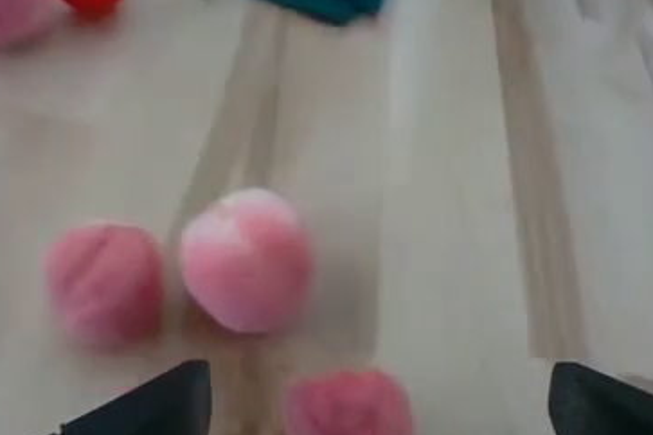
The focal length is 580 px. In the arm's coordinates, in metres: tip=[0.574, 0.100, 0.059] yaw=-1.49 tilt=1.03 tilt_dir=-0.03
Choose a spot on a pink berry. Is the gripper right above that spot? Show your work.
Pink berry: at (348, 416)
Going straight down, the gripper lands at: (369, 415)
Error right in the picture ~ -0.004 m
Error up in the picture ~ 0.000 m
Picture right, in the arm's axes = (cos(yaw), sin(yaw)) = (cos(-1.49), sin(-1.49)) = (0.081, -0.997)
Picture up, in the arm's axes = (-sin(yaw), cos(yaw)) = (0.997, 0.081)
Move = error right * picture right + error up * picture up = -0.004 * (0.081, -0.997) + 0.000 * (0.997, 0.081) = (0.000, 0.004) m
Target = tip + move = (0.574, 0.100) + (0.000, 0.004) = (0.574, 0.104) m
Distance to move = sqrt(0.000**2 + 0.004**2) = 0.004 m
Lined up (within 0.02 m)? 0.004 < 0.02, so yes
